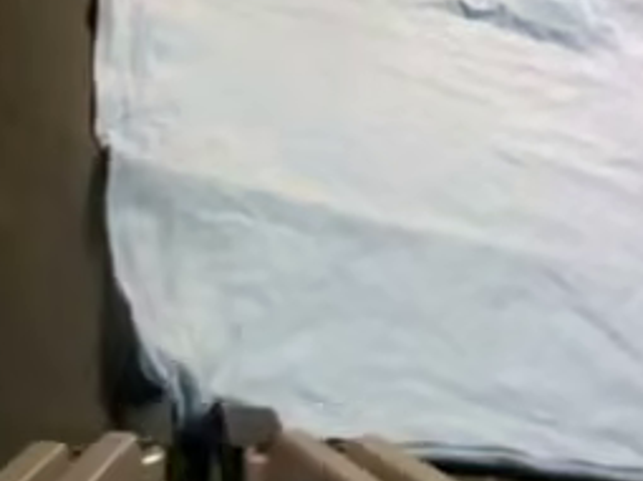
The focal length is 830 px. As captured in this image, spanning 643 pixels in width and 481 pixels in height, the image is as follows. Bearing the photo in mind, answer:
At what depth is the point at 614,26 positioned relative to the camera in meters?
0.68

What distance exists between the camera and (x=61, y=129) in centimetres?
31.8

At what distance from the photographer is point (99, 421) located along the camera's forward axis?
0.23m

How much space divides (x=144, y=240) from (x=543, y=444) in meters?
0.15

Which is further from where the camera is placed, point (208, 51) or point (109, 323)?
point (208, 51)

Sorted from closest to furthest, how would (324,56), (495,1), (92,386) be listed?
(92,386) → (324,56) → (495,1)

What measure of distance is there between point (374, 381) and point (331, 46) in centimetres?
24.4

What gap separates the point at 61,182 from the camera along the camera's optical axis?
294 millimetres

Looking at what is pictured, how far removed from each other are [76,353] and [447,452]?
0.12m

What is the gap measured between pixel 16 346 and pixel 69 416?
0.092ft

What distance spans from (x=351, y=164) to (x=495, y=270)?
0.248 ft

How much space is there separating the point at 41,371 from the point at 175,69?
0.646 feet

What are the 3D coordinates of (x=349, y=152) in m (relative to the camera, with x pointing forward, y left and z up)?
(0.383, -0.011, 0.040)

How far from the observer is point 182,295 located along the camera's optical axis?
276 millimetres

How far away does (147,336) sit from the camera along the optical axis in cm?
25.2

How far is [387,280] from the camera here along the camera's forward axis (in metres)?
0.32

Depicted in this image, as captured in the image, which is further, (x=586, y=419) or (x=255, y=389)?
(x=586, y=419)

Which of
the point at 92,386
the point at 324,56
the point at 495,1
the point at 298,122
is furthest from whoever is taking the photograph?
the point at 495,1

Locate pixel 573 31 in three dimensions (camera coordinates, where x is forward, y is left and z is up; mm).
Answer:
(646, -180, 153)

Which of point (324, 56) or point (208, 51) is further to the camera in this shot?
point (324, 56)

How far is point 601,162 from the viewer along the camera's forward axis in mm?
481

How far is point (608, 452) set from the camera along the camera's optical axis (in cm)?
30.6

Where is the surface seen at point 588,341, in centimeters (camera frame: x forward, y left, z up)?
(34.2, -10.0, -3.8)
